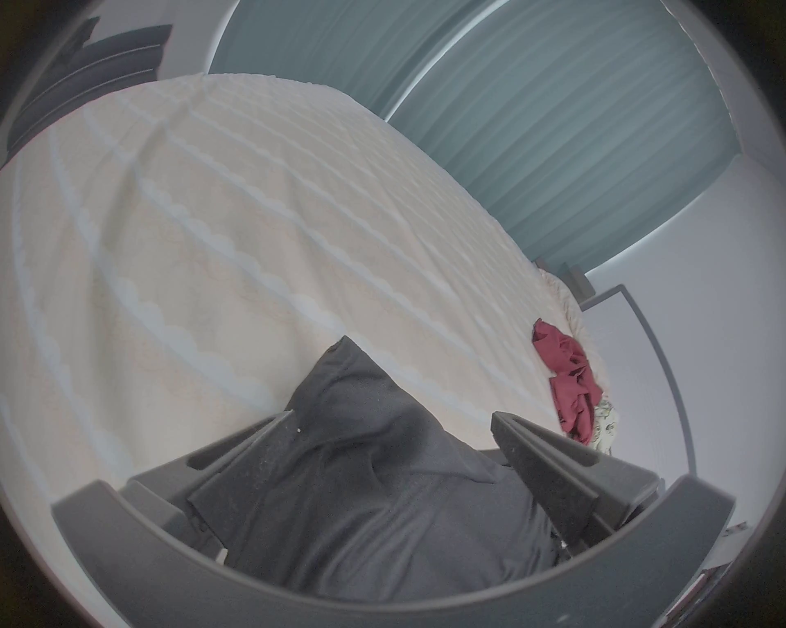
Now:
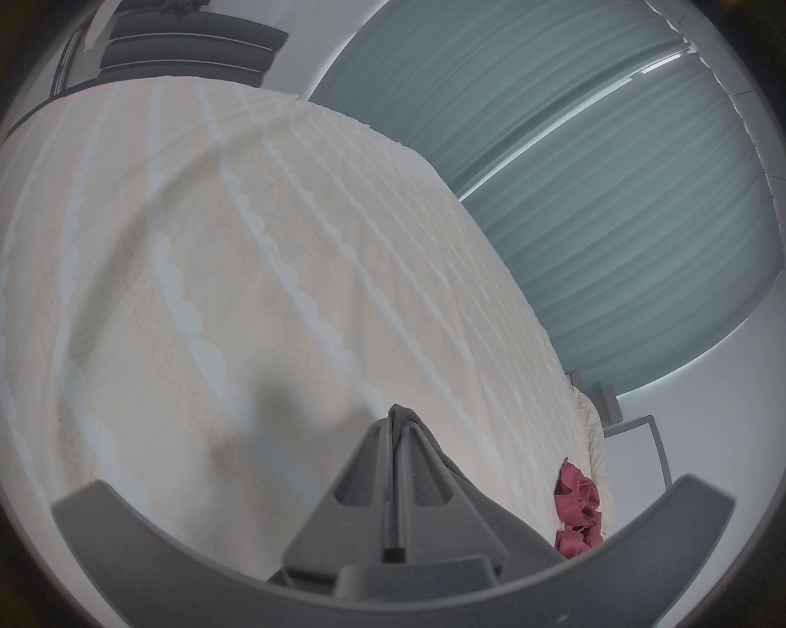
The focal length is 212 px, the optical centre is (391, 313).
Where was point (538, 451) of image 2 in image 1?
[500, 301]
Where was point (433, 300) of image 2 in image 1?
[360, 184]
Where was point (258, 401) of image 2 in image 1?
[237, 236]
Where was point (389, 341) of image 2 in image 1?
[324, 204]
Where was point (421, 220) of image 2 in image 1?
[340, 135]
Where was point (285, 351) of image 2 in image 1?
[249, 212]
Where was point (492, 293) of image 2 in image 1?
[425, 184]
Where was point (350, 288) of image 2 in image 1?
[286, 178]
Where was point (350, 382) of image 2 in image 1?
[299, 225]
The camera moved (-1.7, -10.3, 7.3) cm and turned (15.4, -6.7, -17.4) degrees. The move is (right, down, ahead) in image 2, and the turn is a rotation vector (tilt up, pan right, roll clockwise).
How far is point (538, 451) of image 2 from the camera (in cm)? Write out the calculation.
Same point in image 1: (500, 301)
Lens distortion: too large to triangulate
Depth by eye ≈ 31.2 cm
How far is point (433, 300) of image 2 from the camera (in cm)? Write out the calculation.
Same point in image 1: (360, 184)
Lens distortion: too large to triangulate
Depth by eye ≈ 27.9 cm
